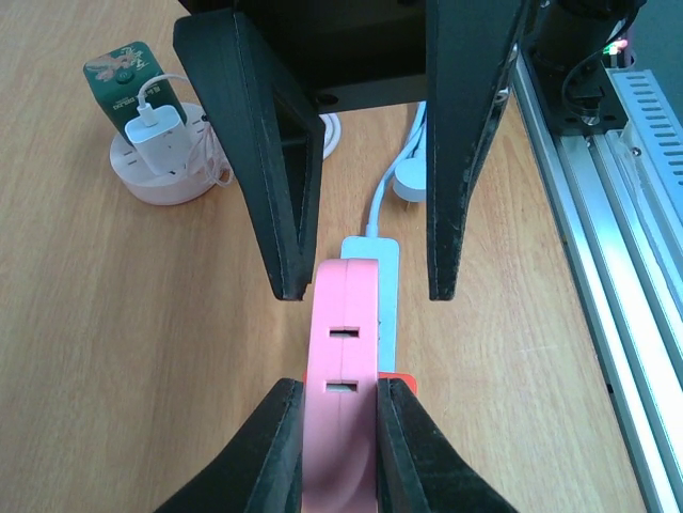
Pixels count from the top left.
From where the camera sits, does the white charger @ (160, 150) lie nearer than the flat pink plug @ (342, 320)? no
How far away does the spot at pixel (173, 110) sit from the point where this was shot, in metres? 0.333
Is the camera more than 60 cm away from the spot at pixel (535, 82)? no
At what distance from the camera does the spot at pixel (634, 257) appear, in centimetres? 33.6
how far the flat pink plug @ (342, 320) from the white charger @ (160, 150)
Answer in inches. 11.5
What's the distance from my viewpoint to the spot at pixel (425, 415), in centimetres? 7.4
